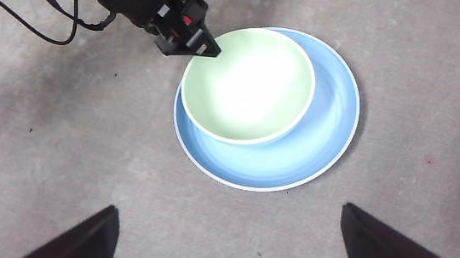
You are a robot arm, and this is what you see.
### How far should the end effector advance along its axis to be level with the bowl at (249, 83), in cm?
32.3 cm

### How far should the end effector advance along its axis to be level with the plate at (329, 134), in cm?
27.5 cm

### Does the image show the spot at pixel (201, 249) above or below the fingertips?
below

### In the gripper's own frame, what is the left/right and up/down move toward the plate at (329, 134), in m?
0.106 m right, 0.087 m down

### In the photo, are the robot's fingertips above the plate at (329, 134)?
no

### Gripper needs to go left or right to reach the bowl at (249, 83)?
right

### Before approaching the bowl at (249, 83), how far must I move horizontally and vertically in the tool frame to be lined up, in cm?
2.2 cm right, 4.3 cm down

